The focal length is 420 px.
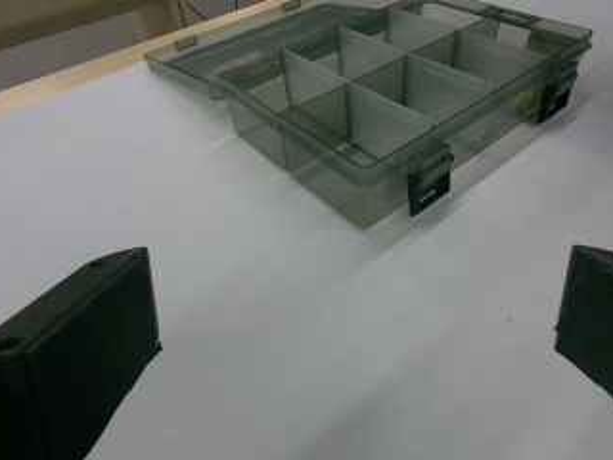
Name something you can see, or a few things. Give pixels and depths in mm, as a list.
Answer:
- box (376, 144): 238 mm

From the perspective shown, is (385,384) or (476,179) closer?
(385,384)

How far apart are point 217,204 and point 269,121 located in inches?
2.17

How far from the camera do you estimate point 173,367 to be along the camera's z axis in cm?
17.2

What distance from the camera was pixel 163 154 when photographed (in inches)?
10.85

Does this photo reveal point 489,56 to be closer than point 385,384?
No

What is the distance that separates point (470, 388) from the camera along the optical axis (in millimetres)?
154

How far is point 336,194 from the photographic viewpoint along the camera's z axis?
0.219 metres

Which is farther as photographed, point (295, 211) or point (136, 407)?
point (295, 211)

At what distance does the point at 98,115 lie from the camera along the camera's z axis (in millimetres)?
317

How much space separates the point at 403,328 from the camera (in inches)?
6.85

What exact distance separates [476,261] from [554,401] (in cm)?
6.7

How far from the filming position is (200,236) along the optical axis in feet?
0.727

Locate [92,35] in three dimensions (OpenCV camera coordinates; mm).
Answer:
(-1050, -959, 2082)

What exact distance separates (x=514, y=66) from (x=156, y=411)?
26.5cm

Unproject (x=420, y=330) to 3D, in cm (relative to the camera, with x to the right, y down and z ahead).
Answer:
(4.8, 4.2, 17.3)

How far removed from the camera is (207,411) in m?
0.158

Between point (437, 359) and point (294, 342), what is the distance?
0.059 meters
